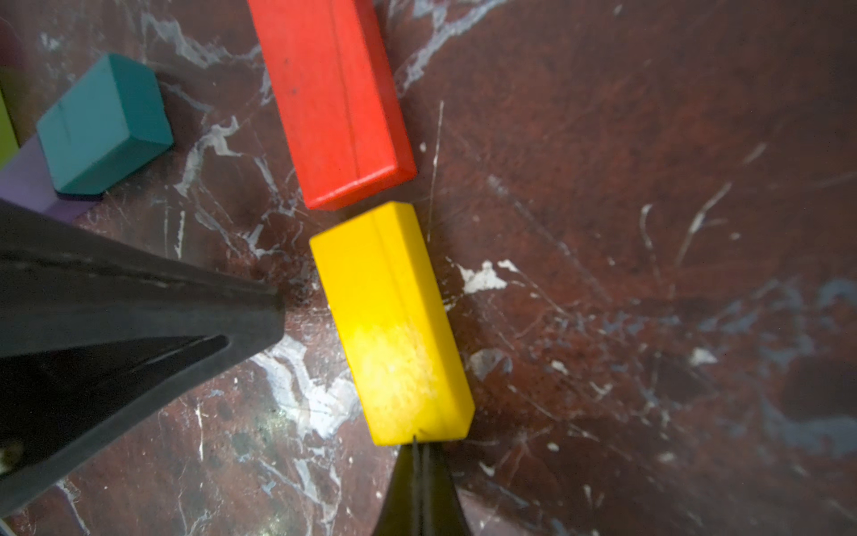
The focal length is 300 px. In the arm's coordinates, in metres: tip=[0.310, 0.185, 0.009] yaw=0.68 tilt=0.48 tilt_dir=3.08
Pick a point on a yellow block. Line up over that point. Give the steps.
Yellow block: at (370, 253)
Where the gripper would land: (424, 436)
Error right in the image ≈ -0.010 m
Error up in the image ≈ 0.057 m
Image right, in the arm's axes = (cos(yaw), sin(yaw)) = (cos(0.68), sin(0.68)) = (0.778, 0.629)
Image up, in the arm's axes = (-sin(yaw), cos(yaw)) = (-0.629, 0.778)
Move = error right * image right + error up * image up = -0.010 * (0.778, 0.629) + 0.057 * (-0.629, 0.778) = (-0.044, 0.038) m
Target = tip + move = (0.310, 0.185) + (-0.044, 0.038) = (0.266, 0.223) m
Distance to move = sqrt((-0.044)^2 + 0.038^2) = 0.058 m
Lined up to begin with (within 0.02 m)? 0.058 >= 0.02, so no
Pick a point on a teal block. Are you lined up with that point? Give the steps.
Teal block: at (105, 131)
Where the gripper would land: (424, 436)
Error right in the image ≈ -0.119 m
Error up in the image ≈ 0.094 m
Image right, in the arm's axes = (cos(yaw), sin(yaw)) = (cos(0.68), sin(0.68)) = (0.778, 0.629)
Image up, in the arm's axes = (-sin(yaw), cos(yaw)) = (-0.629, 0.778)
Move = error right * image right + error up * image up = -0.119 * (0.778, 0.629) + 0.094 * (-0.629, 0.778) = (-0.152, -0.002) m
Target = tip + move = (0.310, 0.185) + (-0.152, -0.002) = (0.158, 0.183) m
Distance to move = sqrt((-0.152)^2 + (-0.002)^2) = 0.152 m
Lined up (within 0.02 m)? 0.152 >= 0.02, so no
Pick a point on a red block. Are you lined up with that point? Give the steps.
Red block: at (322, 45)
Where the gripper would land: (424, 436)
Error right in the image ≈ -0.022 m
Error up in the image ≈ 0.104 m
Image right, in the arm's axes = (cos(yaw), sin(yaw)) = (cos(0.68), sin(0.68)) = (0.778, 0.629)
Image up, in the arm's axes = (-sin(yaw), cos(yaw)) = (-0.629, 0.778)
Move = error right * image right + error up * image up = -0.022 * (0.778, 0.629) + 0.104 * (-0.629, 0.778) = (-0.083, 0.067) m
Target = tip + move = (0.310, 0.185) + (-0.083, 0.067) = (0.227, 0.252) m
Distance to move = sqrt((-0.083)^2 + 0.067^2) = 0.107 m
Lined up (within 0.02 m)? 0.107 >= 0.02, so no
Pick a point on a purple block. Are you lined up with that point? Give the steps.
Purple block: at (67, 209)
Where the gripper would land: (424, 436)
Error right in the image ≈ -0.172 m
Error up in the image ≈ 0.069 m
Image right, in the arm's axes = (cos(yaw), sin(yaw)) = (cos(0.68), sin(0.68)) = (0.778, 0.629)
Image up, in the arm's axes = (-sin(yaw), cos(yaw)) = (-0.629, 0.778)
Move = error right * image right + error up * image up = -0.172 * (0.778, 0.629) + 0.069 * (-0.629, 0.778) = (-0.177, -0.055) m
Target = tip + move = (0.310, 0.185) + (-0.177, -0.055) = (0.133, 0.130) m
Distance to move = sqrt((-0.177)^2 + (-0.055)^2) = 0.185 m
Lined up (within 0.02 m)? 0.185 >= 0.02, so no
